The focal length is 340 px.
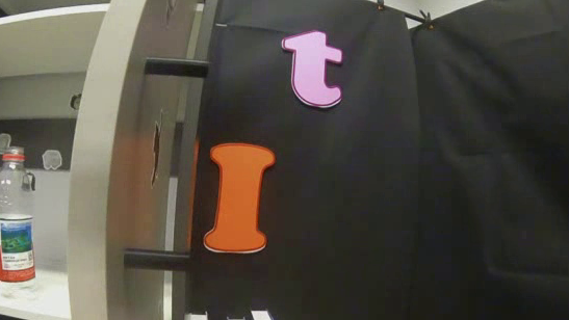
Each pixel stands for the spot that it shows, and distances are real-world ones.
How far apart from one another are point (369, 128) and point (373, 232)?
34.1 centimetres

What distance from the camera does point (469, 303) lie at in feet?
2.356

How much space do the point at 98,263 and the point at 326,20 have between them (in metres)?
1.080

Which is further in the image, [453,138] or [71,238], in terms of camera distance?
[453,138]

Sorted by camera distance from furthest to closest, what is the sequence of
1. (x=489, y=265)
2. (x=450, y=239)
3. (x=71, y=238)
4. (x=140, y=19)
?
(x=450, y=239)
(x=489, y=265)
(x=140, y=19)
(x=71, y=238)

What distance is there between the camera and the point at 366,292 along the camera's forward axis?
87.5 centimetres

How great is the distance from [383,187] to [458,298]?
42.3 centimetres

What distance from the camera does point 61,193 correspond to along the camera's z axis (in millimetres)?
548

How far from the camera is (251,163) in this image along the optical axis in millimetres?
851

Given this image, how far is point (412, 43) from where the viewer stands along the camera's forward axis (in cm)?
111.0

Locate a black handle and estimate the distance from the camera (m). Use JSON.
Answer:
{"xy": [156, 258], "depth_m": 0.129}

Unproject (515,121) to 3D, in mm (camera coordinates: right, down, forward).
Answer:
(621, -149, 739)

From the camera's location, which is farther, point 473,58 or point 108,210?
point 473,58

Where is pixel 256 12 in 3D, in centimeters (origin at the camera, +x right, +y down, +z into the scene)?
(-7.3, -51.7, 93.1)

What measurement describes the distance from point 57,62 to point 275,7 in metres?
0.676

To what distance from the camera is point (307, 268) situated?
2.788 ft

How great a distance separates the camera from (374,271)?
0.890 metres

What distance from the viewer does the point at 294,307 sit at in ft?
2.714
